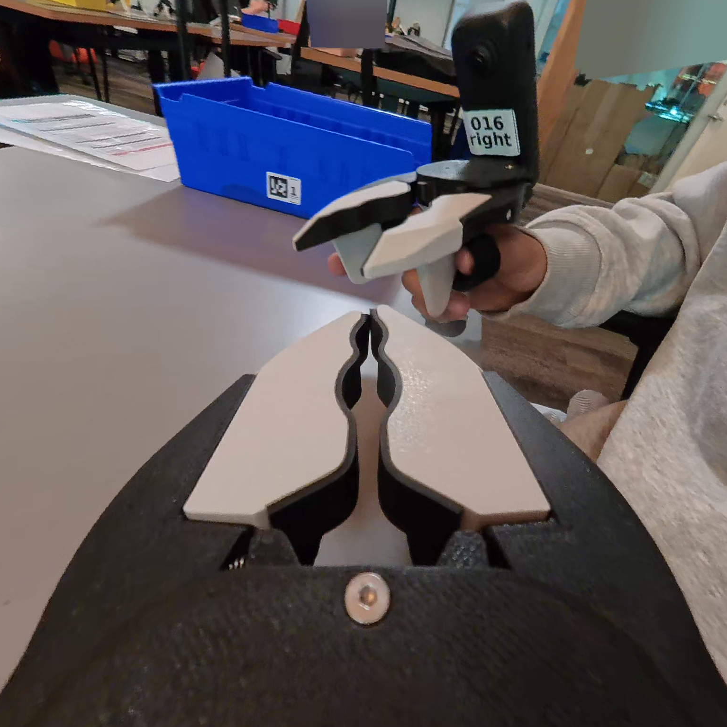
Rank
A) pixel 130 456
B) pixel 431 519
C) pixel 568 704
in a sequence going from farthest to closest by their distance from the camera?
pixel 130 456 → pixel 431 519 → pixel 568 704

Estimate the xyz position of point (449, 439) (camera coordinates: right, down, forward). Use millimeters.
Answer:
(17, 15, 78)

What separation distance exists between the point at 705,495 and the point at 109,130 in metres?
0.78

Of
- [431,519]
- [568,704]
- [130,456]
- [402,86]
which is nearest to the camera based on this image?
[568,704]

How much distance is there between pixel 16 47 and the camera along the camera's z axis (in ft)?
5.73

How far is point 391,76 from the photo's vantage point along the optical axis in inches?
54.41

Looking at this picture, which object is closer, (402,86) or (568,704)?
(568,704)

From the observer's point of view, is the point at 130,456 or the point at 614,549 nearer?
the point at 614,549

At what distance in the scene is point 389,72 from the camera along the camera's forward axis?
1372 mm

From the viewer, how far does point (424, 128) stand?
1.693ft

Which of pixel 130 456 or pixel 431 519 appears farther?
pixel 130 456

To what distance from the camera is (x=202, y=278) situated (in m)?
0.32

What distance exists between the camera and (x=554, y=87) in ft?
7.12

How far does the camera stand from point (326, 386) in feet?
0.30

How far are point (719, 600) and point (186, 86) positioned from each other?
0.59 m

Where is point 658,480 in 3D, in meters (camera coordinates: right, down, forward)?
(0.162, 0.063, 0.210)

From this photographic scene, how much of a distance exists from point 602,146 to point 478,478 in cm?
462.3

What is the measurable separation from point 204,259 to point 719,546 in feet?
1.29

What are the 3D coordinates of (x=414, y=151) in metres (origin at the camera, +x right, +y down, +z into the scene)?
(0.075, -0.314, 0.537)

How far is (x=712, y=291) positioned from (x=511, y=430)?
281 mm

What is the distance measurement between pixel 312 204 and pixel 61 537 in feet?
1.22

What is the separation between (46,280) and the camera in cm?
28.6

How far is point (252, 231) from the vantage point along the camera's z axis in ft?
1.31
